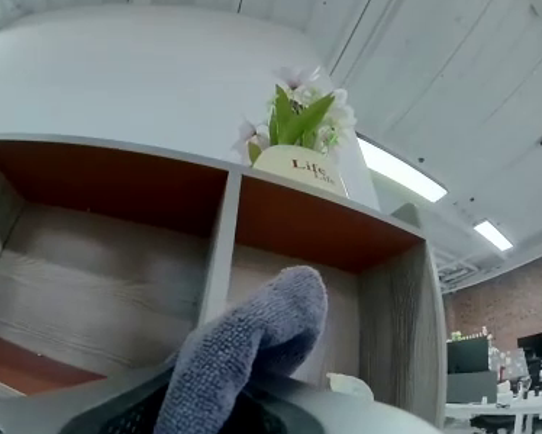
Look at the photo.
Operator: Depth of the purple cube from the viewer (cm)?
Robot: I don't see any purple cube in this image.
Operator: Point to the cloth.
Robot: (x=235, y=354)
Operator: What depth would a depth sensor at the camera report for the point at (x=219, y=203) (cm)?
Robot: The point at (x=219, y=203) sits about 22.6 centimetres away.
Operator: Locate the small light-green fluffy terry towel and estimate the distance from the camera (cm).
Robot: I can't tell, because I don't see any small light-green fluffy terry towel.
